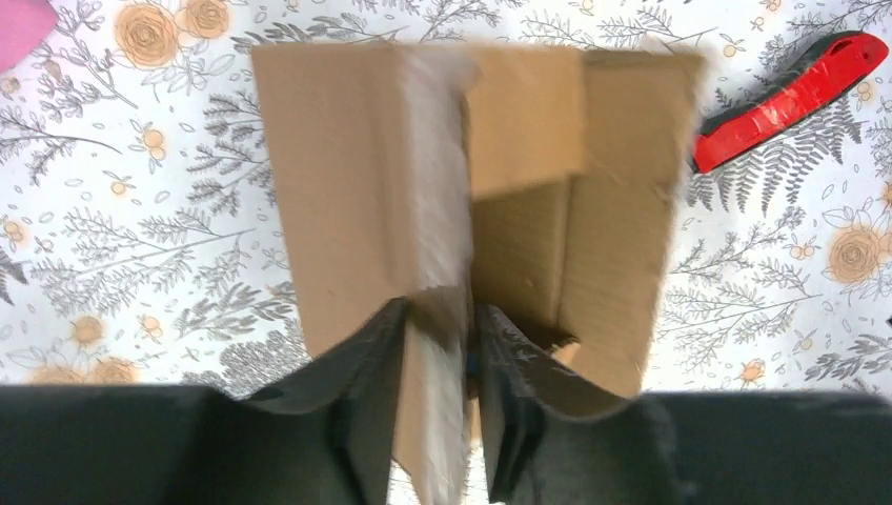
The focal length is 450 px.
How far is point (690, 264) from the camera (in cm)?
34.1
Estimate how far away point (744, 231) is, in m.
0.339
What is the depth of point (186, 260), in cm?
31.9
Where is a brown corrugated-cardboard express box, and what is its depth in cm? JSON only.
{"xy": [578, 116], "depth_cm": 17.7}
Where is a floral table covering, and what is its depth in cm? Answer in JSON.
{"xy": [146, 289], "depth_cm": 32.1}
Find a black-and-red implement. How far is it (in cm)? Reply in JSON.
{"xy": [844, 57], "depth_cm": 29.9}
